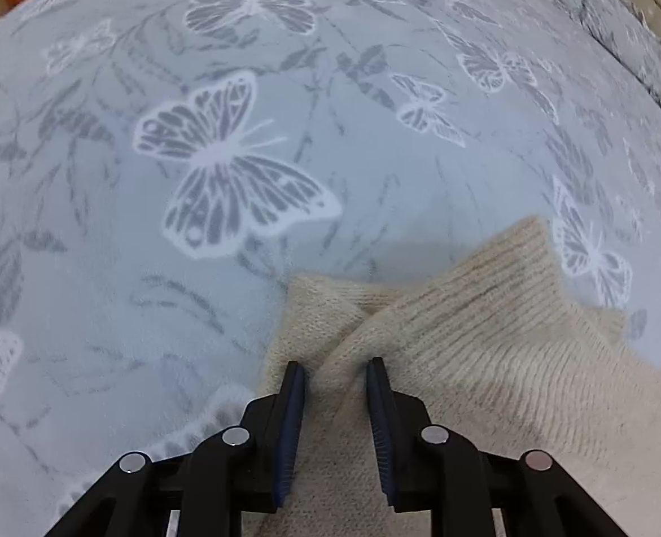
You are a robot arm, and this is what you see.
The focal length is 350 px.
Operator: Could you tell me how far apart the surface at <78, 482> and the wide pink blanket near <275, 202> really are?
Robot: I can't find the wide pink blanket in this picture.
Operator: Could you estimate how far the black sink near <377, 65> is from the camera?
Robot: I don't see any black sink in this image.
